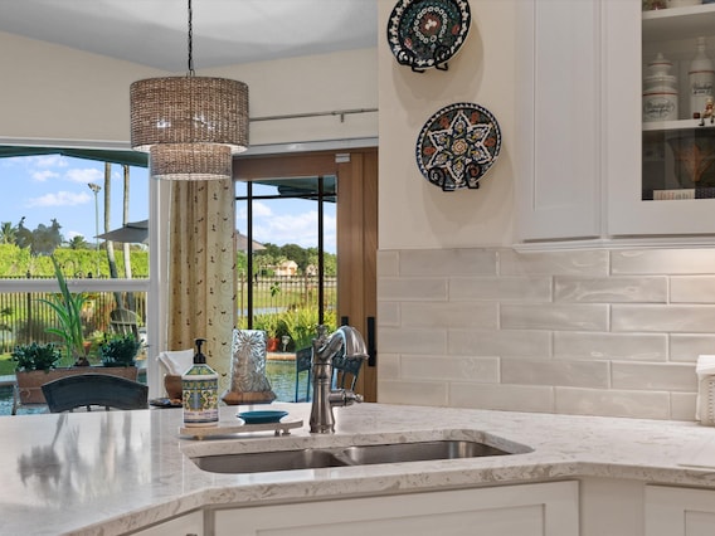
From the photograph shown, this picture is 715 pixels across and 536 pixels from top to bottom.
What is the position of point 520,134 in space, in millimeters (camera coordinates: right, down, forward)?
(468, -385, 2539)

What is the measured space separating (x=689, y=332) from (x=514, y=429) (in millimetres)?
572

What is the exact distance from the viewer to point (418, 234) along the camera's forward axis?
274 centimetres

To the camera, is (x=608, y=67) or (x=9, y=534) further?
(x=608, y=67)

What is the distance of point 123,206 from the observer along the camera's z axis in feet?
18.6

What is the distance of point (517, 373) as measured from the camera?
8.59 ft

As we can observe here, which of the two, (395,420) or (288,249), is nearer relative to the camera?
(395,420)

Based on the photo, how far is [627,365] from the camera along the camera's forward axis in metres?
2.50

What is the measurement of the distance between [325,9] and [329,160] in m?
1.09

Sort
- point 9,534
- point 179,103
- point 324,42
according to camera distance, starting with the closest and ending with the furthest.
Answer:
point 9,534 → point 179,103 → point 324,42

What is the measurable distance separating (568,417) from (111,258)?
3.82 m

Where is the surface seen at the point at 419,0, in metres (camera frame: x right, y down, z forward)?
(0.19, -0.80, 2.65)

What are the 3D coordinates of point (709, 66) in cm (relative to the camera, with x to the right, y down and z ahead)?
(90, -52, 226)

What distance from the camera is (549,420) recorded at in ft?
8.04

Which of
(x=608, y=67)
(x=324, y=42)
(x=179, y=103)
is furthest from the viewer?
(x=324, y=42)

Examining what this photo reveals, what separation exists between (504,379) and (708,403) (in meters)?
0.57

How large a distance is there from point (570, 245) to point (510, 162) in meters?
0.37

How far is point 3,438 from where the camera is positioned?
2.16 metres

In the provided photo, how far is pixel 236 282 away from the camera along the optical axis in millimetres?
5721

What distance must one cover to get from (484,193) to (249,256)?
3.26m

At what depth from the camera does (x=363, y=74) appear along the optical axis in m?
5.29

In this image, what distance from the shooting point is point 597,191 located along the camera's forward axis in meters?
2.31

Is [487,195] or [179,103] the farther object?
[179,103]
